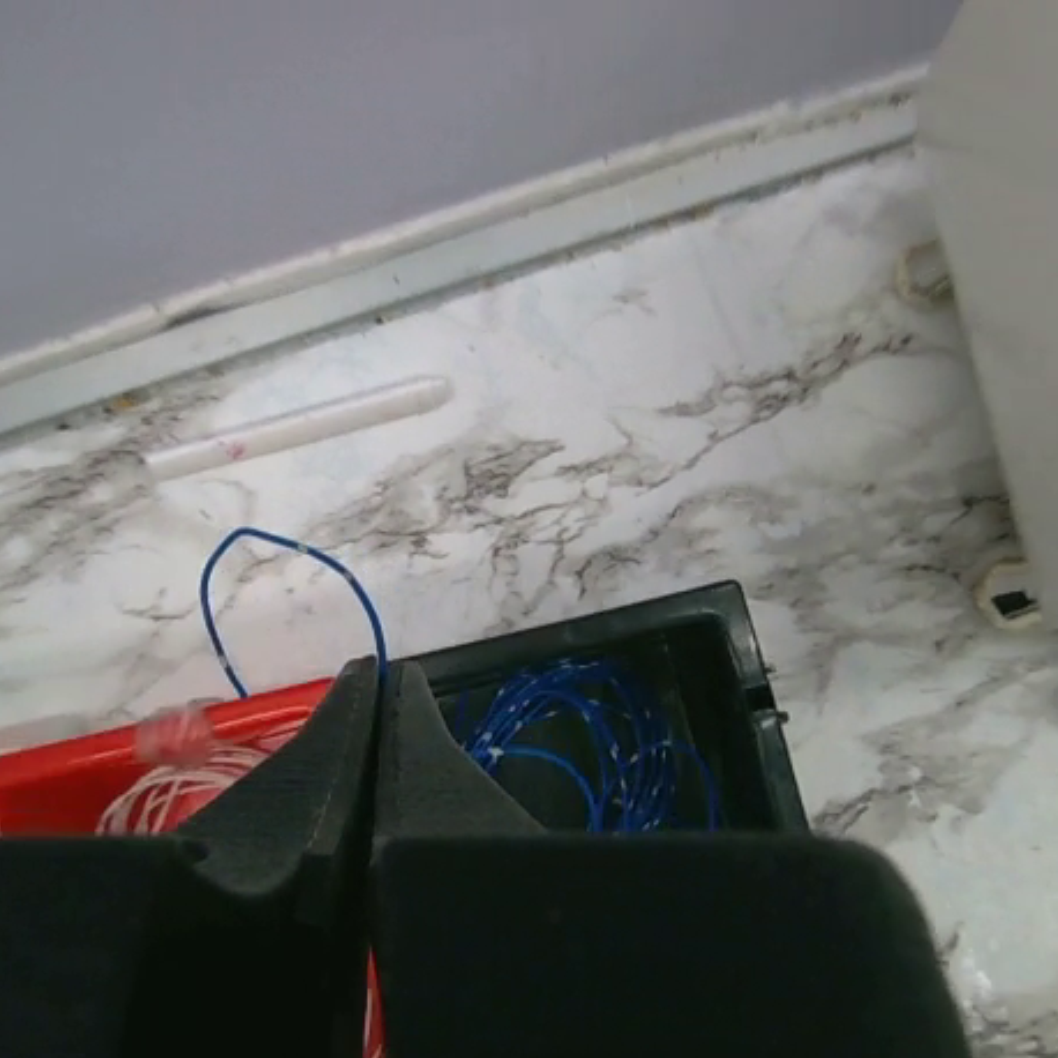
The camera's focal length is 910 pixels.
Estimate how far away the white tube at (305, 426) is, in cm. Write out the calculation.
True span ~ 12.4 cm
Edges: (150, 469), (451, 386)
Span in the image = sqrt((451 - 150)**2 + (469 - 386)**2) = 312 px
Distance = focal length * true span / span in the image = 910 * 12.4 / 312 = 36.2 cm
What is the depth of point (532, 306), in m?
0.365
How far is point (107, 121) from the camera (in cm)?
27.6
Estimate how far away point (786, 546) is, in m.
0.341
